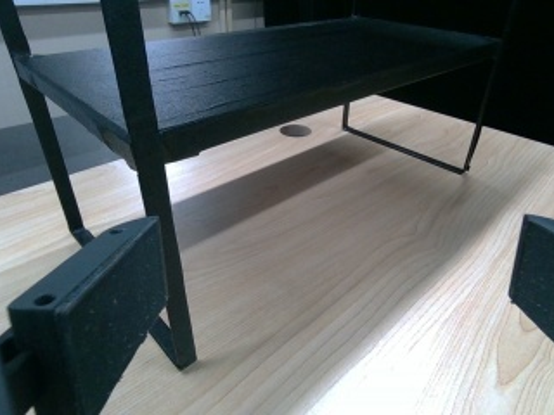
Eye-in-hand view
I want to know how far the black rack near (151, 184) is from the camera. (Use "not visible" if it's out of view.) 23.1 centimetres
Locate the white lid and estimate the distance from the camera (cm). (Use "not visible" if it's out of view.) not visible
